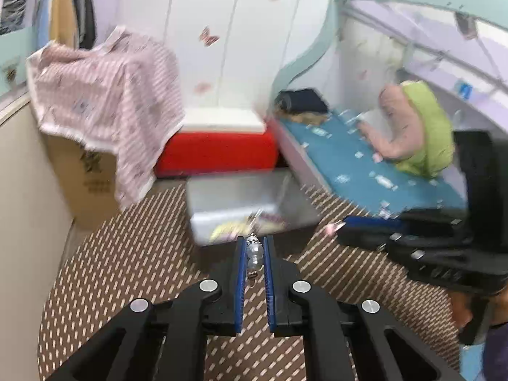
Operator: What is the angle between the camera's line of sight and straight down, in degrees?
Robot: 50 deg
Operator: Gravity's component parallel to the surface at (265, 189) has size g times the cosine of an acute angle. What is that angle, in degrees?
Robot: 1 deg
